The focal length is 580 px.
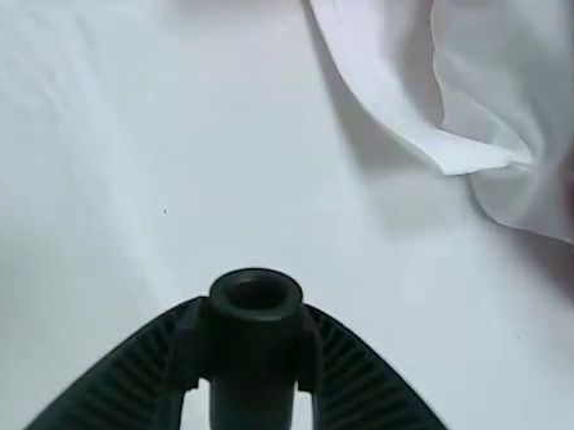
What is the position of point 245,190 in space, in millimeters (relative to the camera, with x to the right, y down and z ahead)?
(-18, -10, 248)

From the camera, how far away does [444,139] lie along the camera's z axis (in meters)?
0.25

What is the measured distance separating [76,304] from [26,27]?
4.48 inches

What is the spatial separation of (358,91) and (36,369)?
0.580 feet

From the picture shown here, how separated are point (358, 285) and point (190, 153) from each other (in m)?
0.09

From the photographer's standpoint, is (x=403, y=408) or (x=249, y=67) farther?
(x=249, y=67)

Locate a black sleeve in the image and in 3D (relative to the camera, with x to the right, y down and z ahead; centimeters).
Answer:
(254, 360), at (-0.7, 3.1, 12.3)

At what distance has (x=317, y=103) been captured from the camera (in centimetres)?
26.0

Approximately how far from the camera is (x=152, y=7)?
9.75 inches

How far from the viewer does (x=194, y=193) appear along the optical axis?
9.59 inches

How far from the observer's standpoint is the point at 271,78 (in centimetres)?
25.6

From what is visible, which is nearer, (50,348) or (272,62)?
(50,348)

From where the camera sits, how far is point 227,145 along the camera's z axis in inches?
9.80

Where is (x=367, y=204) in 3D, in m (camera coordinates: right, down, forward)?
(0.036, -0.005, 0.260)

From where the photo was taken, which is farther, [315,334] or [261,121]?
[261,121]

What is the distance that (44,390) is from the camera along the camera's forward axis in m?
0.22

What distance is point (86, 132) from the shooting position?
236mm

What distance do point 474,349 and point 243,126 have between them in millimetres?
145
